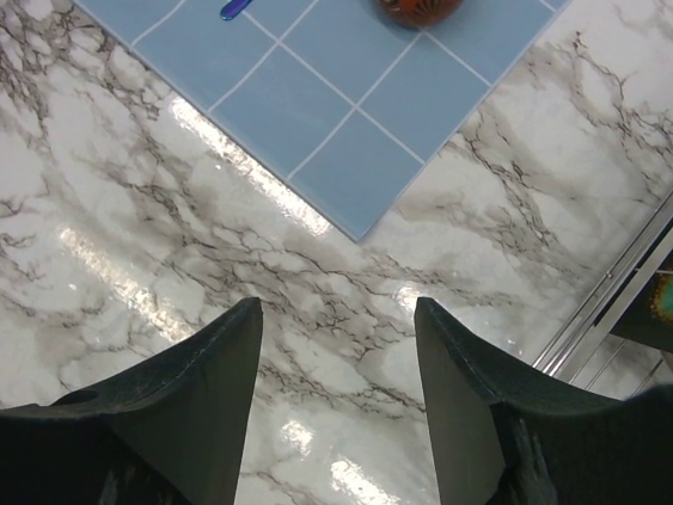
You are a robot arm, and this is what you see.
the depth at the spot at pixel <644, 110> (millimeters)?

361 mm

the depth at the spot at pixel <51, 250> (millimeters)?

376 mm

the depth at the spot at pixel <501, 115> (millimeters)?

365 mm

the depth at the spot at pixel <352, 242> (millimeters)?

365 mm

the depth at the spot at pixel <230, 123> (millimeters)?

370 mm

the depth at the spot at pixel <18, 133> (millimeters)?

382 mm

